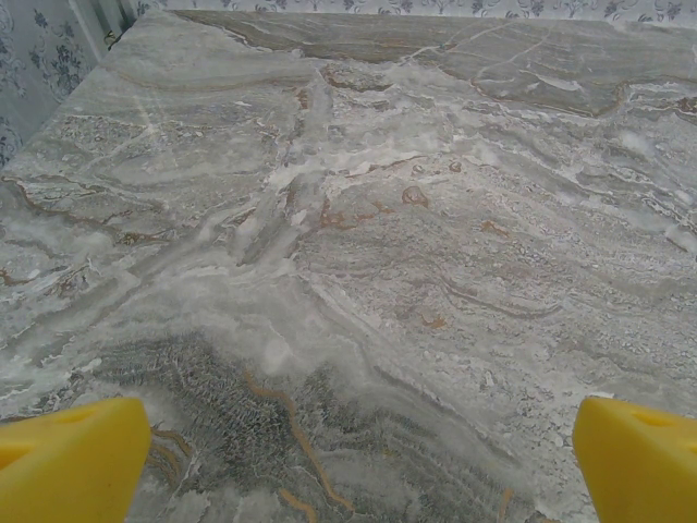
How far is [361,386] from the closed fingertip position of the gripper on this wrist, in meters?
0.066

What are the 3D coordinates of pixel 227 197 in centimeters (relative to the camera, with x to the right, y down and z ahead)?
(-6.1, -3.3, 21.9)

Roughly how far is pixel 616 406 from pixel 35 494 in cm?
10.1

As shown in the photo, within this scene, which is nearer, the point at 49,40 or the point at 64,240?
the point at 64,240

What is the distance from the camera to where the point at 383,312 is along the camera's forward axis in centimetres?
17.7

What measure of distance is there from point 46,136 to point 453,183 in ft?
0.785

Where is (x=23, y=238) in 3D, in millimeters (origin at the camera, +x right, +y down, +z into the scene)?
(-154, -11, 202)

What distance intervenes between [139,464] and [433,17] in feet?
1.237

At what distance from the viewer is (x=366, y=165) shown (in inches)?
9.24

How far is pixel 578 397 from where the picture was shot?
15.5 cm

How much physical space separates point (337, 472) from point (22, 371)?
0.125m

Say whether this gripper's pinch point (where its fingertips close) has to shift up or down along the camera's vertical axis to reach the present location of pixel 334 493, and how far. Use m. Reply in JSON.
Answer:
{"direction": "down", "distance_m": 0.039}

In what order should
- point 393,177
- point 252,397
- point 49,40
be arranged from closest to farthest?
point 252,397
point 393,177
point 49,40

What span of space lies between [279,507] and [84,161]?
210 millimetres

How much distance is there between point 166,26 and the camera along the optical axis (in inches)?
13.49

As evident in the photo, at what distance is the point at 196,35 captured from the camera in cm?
33.3

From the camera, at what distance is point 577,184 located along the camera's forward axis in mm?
225

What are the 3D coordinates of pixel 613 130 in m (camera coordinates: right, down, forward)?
(0.161, -0.079, 0.255)

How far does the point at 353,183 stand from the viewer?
0.741ft

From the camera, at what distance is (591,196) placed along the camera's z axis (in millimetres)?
220

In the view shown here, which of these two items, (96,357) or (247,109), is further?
(247,109)

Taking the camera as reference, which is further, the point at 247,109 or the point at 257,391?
the point at 247,109

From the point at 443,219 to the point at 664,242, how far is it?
0.104 m

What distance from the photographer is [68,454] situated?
0.230 ft

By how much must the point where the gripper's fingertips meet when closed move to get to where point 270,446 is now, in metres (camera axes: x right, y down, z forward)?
(-0.028, 0.028, 0.051)

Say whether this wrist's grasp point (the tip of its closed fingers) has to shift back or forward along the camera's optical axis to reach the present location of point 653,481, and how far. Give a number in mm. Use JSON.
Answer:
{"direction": "back", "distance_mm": 23}

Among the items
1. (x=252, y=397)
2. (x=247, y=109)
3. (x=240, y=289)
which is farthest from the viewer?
(x=247, y=109)
